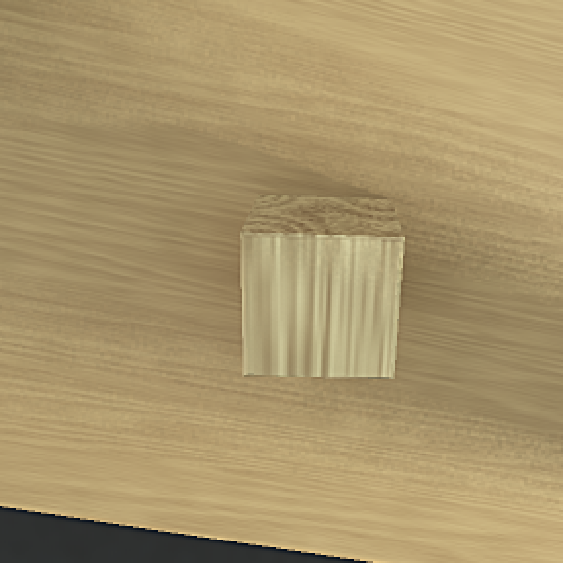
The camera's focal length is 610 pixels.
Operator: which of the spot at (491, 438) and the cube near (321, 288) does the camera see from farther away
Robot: the spot at (491, 438)
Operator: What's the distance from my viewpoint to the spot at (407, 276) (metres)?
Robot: About 0.246 m.
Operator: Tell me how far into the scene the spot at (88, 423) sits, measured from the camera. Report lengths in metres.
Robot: It's 0.284 m away.
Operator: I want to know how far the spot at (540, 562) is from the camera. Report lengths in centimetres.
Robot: Its depth is about 29.6 cm.
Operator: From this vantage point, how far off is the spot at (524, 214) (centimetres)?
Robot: I'd say 23.3 cm.
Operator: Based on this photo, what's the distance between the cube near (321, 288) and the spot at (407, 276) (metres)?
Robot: ~0.064 m
